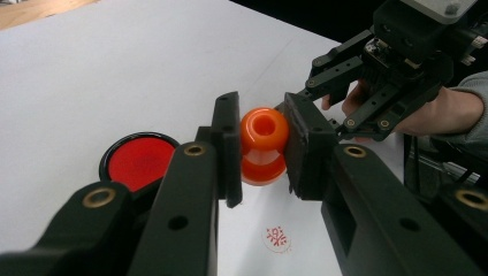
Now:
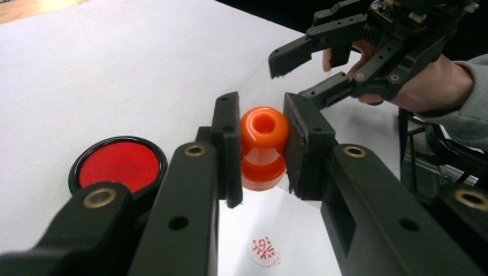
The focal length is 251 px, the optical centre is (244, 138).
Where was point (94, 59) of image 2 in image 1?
[113, 57]
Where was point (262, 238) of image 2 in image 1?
[275, 227]
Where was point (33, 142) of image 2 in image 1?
[64, 136]
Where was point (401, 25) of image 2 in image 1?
moved
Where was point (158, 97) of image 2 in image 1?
[175, 94]
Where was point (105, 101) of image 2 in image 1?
[126, 99]
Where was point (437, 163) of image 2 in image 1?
[440, 160]
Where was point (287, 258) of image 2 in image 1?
[298, 245]
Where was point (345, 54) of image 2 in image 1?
moved
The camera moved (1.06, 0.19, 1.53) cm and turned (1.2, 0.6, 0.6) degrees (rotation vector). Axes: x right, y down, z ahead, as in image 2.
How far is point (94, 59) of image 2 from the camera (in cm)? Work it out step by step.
Same point in image 1: (113, 57)
Lens distortion: small
With the camera's turn undone = (113, 57) rotated by (-1.2, -0.6, -0.6) degrees = (110, 64)
Disparity in x = 110 - 94 = 16 px
Pixels from centre = 110 - 244 = -134 px
Depth = (focal length * move right - pixels from centre * move ahead) / disparity = (251 * 1.06 - (-134) * 1.53) / 16 = (266.06 - (-205.02)) / 16 = 471.08 / 16 = 29.4 cm
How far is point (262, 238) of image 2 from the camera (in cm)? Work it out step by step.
Same point in image 1: (275, 227)
Lens distortion: small
With the camera's turn undone = (275, 227) rotated by (-1.2, -0.6, -0.6) degrees = (274, 233)
Disparity in x = 274 - 262 = 12 px
Pixels from centre = 274 - 244 = 30 px
Depth = (focal length * move right - pixels from centre * move ahead) / disparity = (251 * 1.06 - 30 * 1.53) / 12 = (266.06 - 45.9) / 12 = 220.16 / 12 = 18.3 cm
